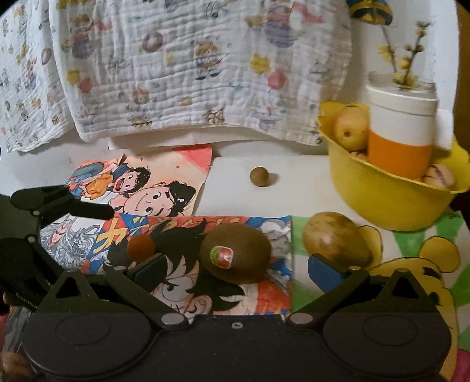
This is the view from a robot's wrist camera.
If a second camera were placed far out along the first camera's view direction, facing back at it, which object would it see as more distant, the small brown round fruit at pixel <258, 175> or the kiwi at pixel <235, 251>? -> the kiwi
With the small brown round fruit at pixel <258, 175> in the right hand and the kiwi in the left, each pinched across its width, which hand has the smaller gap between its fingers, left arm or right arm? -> right arm
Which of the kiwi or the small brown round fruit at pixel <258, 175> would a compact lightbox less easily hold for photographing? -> the kiwi
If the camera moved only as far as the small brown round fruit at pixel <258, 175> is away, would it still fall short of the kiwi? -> no
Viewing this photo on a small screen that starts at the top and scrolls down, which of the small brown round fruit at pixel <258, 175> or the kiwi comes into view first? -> the small brown round fruit
